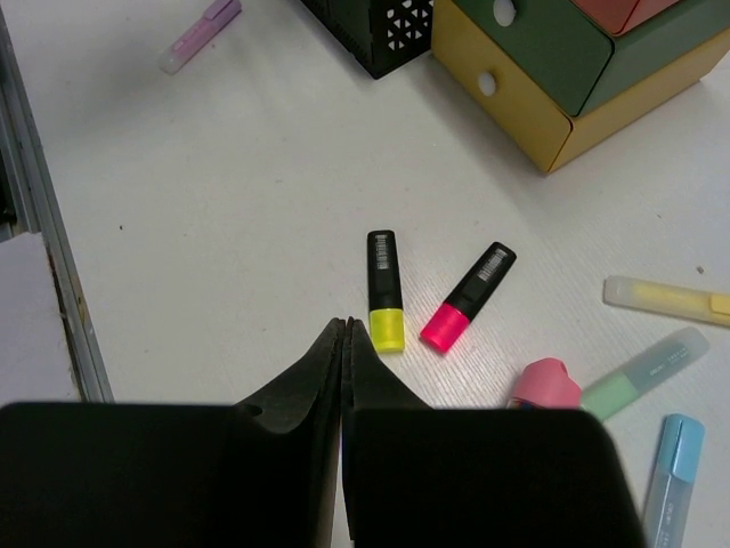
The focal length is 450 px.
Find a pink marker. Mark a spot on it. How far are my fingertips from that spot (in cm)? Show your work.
Where the fingertips would meet: at (346, 330), depth ≈ 14.9 cm
Pink marker: at (543, 385), depth ≈ 30.9 cm
Forward = object depth - fingertip depth = 30.9 - 14.9 = 16.0 cm
Right of the fingertips ≈ 13.0 cm
Down from the fingertips ≈ 5.6 cm
Total distance = √(forward² + right² + down²) = √(16.0² + 13.0² + 5.6²) = 21.4 cm
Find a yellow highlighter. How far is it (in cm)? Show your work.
Position in the image: (698, 305)
Edges: (665, 314), (670, 286)
Size in the image = √((670 - 665)² + (314 - 286)²) = 28 px
Actual size ≈ 2.3 cm
Depth = focal length × actual size / size in the image = 450 × 2.3 / 28 = 37.0 cm
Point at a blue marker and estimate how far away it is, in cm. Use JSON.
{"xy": [680, 448], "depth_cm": 31.0}
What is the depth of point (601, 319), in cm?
36.0
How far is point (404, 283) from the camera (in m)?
0.382
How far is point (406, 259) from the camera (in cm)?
38.9
